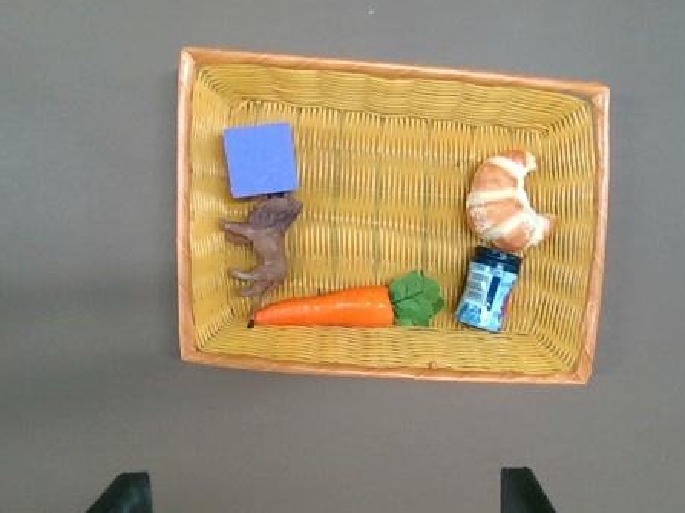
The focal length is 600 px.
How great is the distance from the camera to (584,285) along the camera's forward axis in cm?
56.0

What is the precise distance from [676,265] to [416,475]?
354 mm

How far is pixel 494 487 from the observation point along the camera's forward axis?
2.039 feet

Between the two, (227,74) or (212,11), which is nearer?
(227,74)

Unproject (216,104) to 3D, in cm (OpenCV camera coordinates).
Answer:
(-11.6, -14.1, 55.7)

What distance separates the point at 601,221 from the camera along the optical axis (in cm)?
54.4

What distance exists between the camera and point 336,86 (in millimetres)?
543

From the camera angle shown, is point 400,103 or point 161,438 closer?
point 400,103

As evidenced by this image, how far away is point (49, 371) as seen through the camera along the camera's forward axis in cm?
60.4

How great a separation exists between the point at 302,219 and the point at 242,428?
22.2 cm

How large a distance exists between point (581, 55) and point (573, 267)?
21.7 cm

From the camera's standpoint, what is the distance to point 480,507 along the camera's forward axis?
62.2 centimetres

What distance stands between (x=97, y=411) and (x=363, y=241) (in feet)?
1.051

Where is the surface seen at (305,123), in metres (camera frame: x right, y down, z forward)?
(-0.035, -0.131, 0.585)

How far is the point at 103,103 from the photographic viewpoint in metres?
0.588

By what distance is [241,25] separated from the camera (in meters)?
0.585

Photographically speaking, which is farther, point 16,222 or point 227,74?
point 16,222

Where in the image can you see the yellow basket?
(390, 72)
